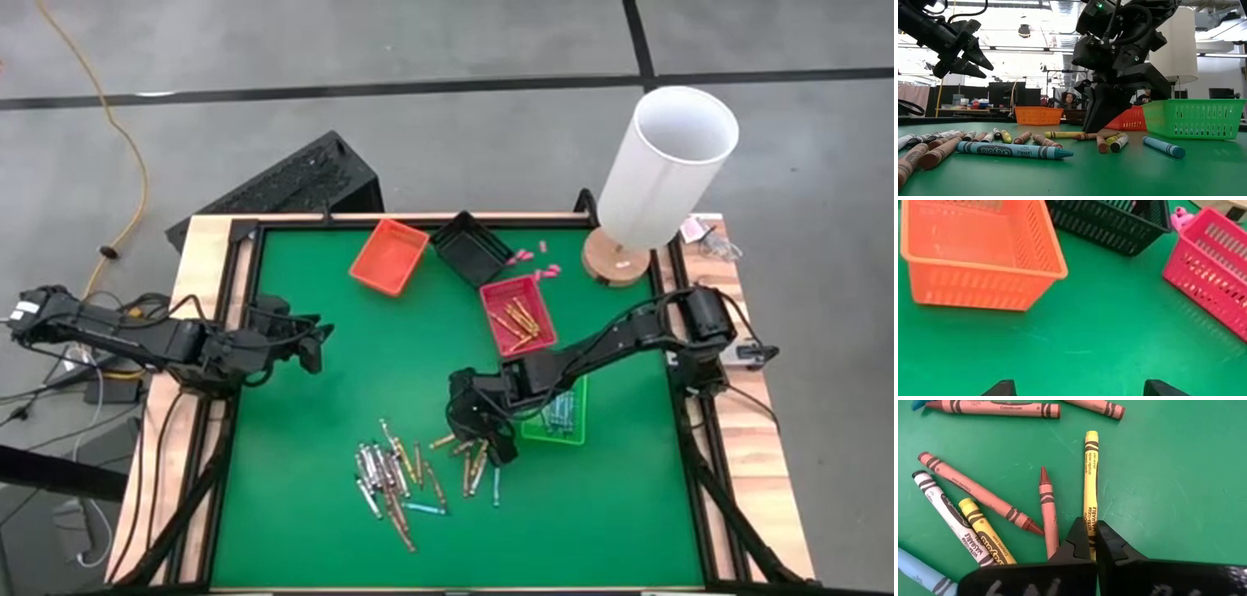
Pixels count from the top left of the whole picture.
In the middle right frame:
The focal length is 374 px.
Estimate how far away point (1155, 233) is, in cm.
39.0
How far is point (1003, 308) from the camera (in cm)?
30.7
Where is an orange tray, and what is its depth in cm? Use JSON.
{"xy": [981, 233], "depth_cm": 35.3}
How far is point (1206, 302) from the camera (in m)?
0.403
